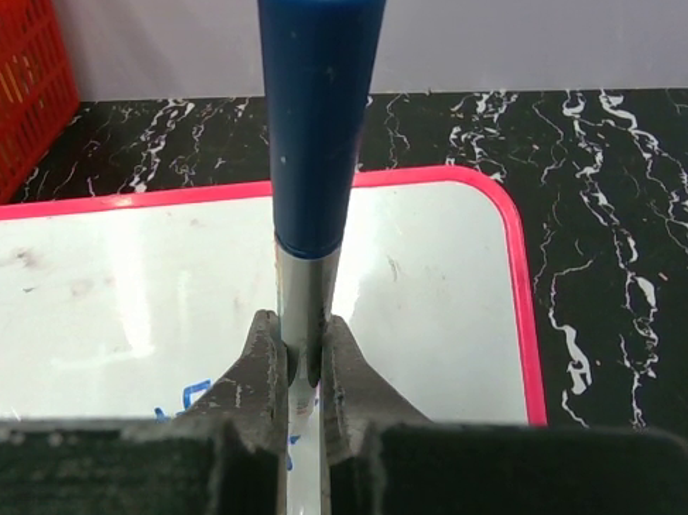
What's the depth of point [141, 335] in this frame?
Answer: 21.1 cm
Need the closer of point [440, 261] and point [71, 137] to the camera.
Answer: point [440, 261]
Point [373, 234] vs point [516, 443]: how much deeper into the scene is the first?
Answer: 17.1 cm
